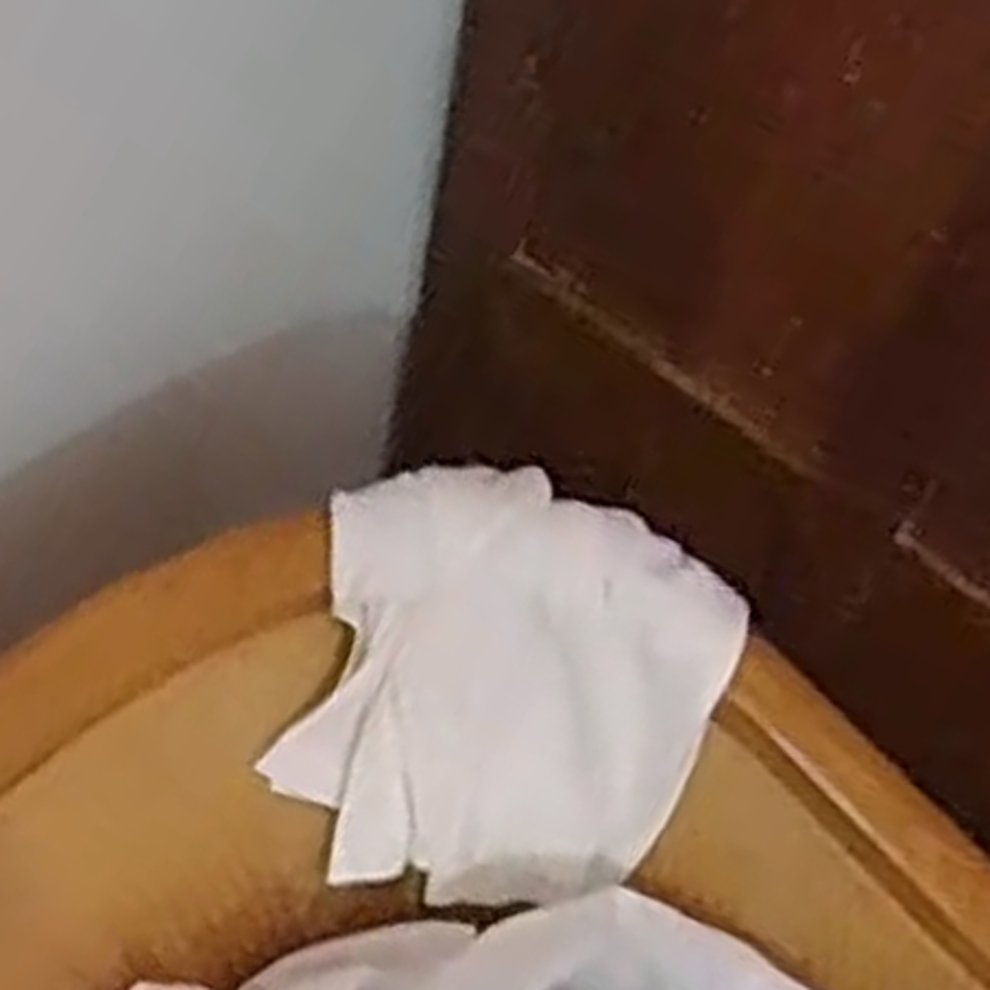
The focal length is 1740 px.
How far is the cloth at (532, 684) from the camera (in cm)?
71.7
